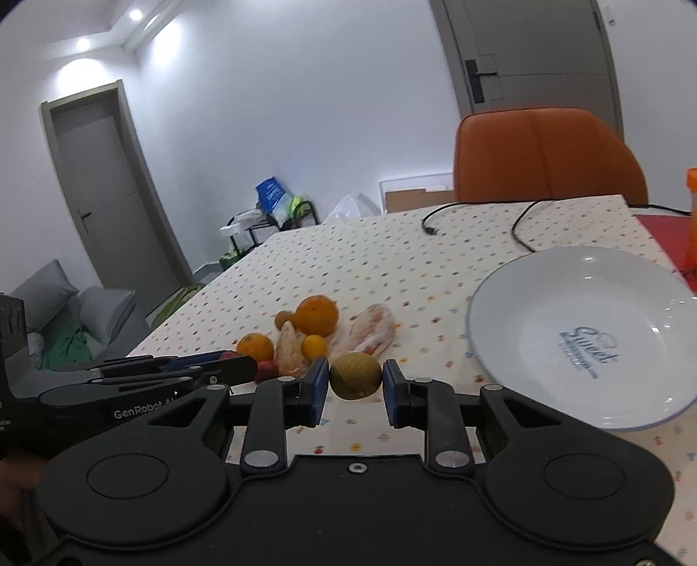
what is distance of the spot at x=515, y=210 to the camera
About 471mm.
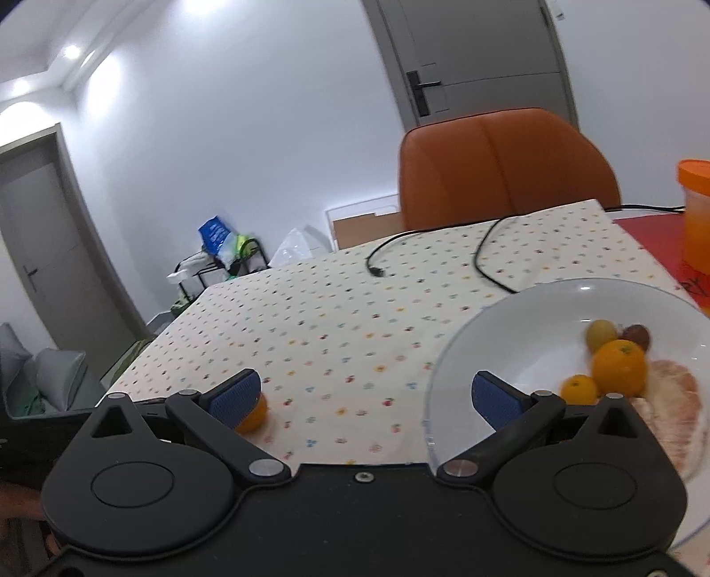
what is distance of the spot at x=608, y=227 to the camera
About 340mm.
